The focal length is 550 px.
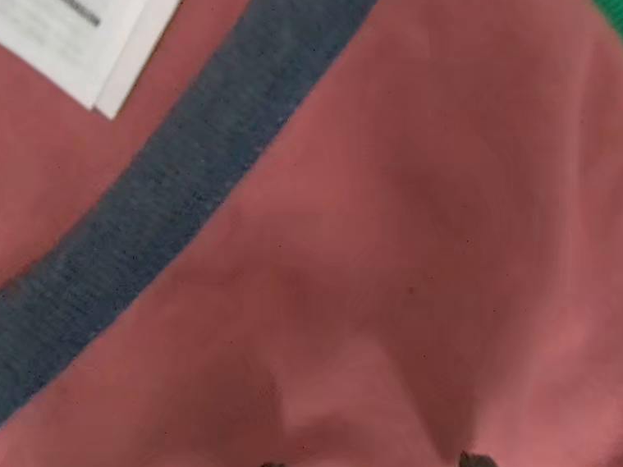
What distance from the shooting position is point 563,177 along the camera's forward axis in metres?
0.092

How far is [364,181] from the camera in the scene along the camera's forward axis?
0.094 m

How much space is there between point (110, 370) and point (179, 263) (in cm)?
2.0

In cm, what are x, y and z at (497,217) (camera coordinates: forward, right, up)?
(9.4, 3.3, 0.3)

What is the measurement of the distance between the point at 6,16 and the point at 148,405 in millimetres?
61

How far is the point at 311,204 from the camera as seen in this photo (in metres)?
0.094

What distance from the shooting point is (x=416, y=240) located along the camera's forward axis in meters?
0.096

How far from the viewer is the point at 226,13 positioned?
8.5 cm

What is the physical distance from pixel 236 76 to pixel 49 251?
39 millimetres

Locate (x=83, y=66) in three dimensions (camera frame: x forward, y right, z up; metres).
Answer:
(0.085, -0.033, 0.024)

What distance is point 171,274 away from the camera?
0.095 meters

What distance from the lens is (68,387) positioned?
9.7cm

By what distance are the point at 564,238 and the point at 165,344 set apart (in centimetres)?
7.2

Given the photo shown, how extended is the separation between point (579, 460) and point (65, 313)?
0.099m

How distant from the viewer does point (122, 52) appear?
3.35 inches

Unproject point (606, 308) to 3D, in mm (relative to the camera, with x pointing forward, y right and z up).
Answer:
(100, 56, -13)

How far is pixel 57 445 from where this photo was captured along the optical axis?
0.098 m

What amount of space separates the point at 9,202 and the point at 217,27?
0.132 ft
